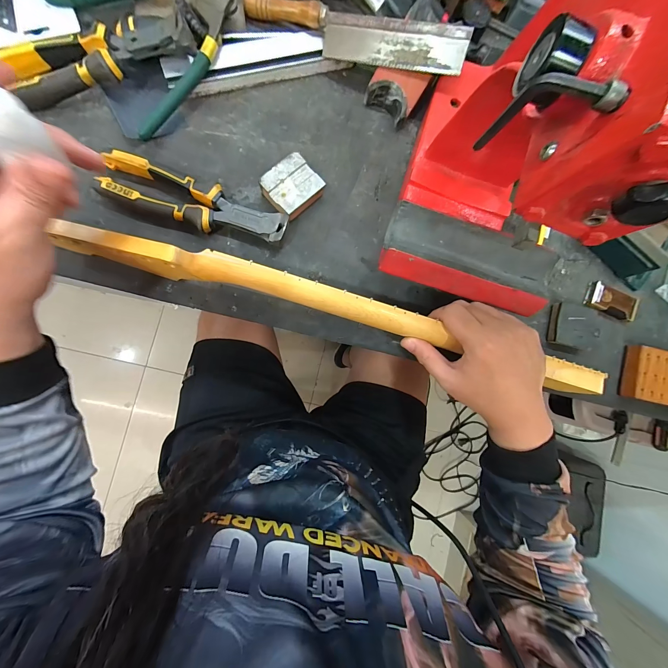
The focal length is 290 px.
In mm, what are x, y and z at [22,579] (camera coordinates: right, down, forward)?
(-212, 167, 197)

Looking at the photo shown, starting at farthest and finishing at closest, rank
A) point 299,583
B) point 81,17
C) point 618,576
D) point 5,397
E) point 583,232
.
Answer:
point 618,576 > point 81,17 > point 5,397 > point 299,583 > point 583,232

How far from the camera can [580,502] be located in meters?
0.935

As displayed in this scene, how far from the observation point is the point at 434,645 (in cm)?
20.4

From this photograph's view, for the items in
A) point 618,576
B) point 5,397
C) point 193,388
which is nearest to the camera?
point 5,397

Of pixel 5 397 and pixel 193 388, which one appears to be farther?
pixel 193 388

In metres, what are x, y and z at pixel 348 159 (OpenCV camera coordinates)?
(0.018, -0.223, 0.370)

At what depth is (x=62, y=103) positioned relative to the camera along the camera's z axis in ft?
1.073

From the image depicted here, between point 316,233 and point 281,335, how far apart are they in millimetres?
749

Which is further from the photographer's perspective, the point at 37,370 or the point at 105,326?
the point at 105,326

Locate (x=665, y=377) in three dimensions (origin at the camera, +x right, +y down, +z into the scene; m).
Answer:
(0.447, 0.059, 0.391)

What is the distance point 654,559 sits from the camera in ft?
2.649

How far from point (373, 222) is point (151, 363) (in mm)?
993

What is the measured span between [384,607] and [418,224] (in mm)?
335

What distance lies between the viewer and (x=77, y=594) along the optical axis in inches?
7.07

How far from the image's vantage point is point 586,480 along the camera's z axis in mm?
925

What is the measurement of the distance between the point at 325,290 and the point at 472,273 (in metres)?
0.155

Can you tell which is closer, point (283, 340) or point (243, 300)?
point (243, 300)

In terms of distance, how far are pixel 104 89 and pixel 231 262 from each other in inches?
10.32

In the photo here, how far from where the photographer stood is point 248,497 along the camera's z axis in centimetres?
30.9

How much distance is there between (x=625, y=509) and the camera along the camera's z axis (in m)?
0.876

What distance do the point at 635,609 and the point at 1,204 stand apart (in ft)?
4.632

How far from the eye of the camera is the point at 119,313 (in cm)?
109.1
